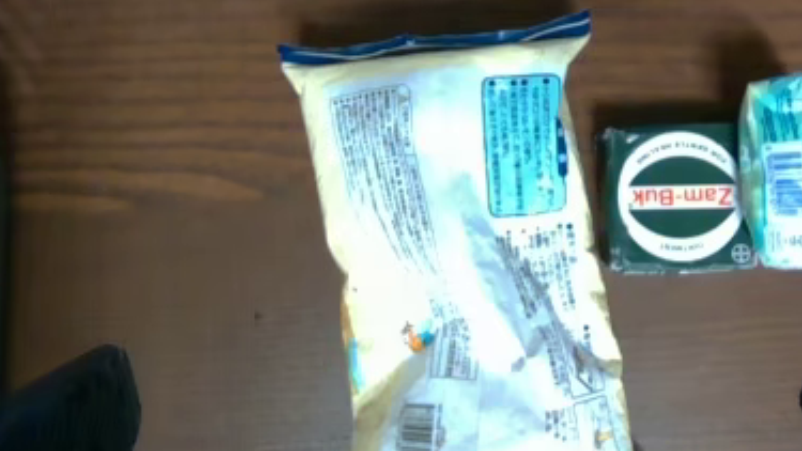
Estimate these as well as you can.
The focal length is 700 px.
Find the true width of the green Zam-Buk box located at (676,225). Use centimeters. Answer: 5.5 cm
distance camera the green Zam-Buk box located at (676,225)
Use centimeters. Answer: 29.6 cm
